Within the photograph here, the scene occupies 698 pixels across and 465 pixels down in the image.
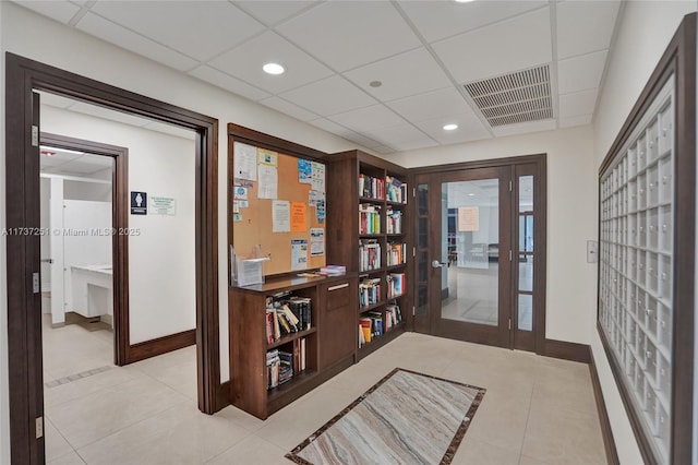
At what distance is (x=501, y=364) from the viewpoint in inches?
141

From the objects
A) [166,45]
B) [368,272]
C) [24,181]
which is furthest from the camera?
[368,272]

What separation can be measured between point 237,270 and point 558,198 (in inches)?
137

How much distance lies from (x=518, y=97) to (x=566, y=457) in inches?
106

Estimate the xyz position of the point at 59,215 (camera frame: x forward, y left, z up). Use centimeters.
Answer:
(512, 439, 26)

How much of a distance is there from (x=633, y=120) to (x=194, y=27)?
7.47 ft

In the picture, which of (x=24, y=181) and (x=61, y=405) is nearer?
(x=24, y=181)

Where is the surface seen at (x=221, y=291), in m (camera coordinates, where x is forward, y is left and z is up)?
(2.75, 1.03, -0.48)

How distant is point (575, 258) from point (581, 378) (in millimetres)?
1232

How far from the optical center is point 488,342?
4180 mm

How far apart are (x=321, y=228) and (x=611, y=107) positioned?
2695 mm

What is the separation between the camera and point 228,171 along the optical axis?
2.79m

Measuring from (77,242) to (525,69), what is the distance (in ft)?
21.4

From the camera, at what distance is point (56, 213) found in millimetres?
5105

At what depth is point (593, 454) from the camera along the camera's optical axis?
6.96 feet

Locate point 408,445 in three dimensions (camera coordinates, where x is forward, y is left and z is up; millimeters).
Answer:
(2225, -391, -1403)

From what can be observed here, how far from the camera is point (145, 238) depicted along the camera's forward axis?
3822 millimetres

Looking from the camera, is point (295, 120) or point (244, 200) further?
point (295, 120)

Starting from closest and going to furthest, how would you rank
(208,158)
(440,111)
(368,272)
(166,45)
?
(166,45)
(208,158)
(440,111)
(368,272)

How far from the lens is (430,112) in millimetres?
3287

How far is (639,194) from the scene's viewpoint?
55.3 inches

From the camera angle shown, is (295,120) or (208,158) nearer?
(208,158)

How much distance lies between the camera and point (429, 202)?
15.1ft
